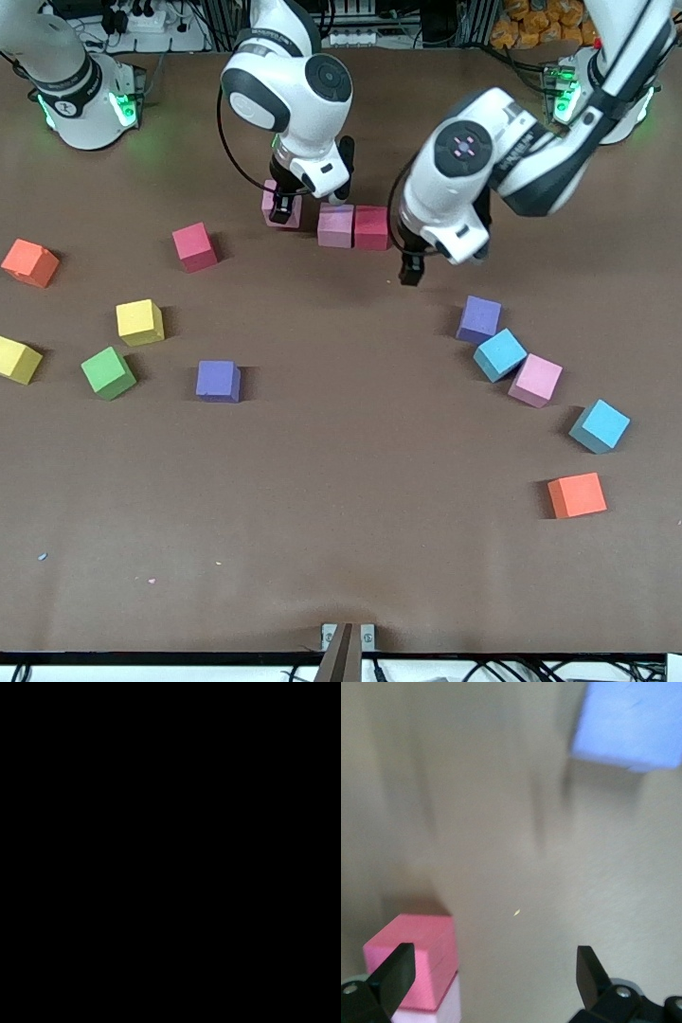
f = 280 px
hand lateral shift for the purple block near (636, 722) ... Right by 8.0 centimeters
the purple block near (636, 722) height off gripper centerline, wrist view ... Up by 13.8 centimeters
